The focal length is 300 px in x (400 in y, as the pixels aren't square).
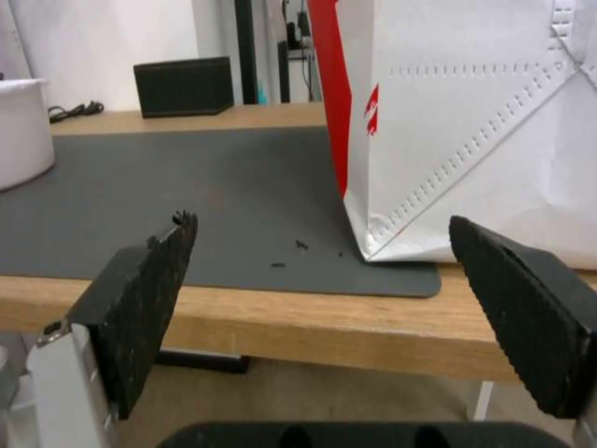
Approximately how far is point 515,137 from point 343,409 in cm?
100.2

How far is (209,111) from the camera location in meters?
0.72

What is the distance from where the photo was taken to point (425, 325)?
0.20 meters

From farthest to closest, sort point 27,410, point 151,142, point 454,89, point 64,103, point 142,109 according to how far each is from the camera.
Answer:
point 64,103 → point 142,109 → point 151,142 → point 454,89 → point 27,410

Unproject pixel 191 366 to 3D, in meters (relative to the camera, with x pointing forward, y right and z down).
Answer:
(1.235, -0.444, 0.443)

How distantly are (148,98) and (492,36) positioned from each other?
747 mm

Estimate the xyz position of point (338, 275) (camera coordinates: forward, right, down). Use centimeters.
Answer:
(23.2, 3.0, 3.1)

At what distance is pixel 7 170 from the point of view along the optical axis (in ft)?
1.24

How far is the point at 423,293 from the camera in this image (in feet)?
0.71

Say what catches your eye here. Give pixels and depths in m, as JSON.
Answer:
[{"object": "bag", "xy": [473, 124], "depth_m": 0.195}]

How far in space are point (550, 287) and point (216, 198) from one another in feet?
1.01

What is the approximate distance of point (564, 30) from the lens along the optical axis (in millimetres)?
171

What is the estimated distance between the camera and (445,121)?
0.651 feet

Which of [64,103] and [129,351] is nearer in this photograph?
[129,351]

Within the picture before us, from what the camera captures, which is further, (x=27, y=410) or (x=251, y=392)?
(x=251, y=392)

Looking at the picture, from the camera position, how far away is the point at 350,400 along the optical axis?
1064 mm

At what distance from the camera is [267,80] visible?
1349mm

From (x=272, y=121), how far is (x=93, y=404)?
1.947ft
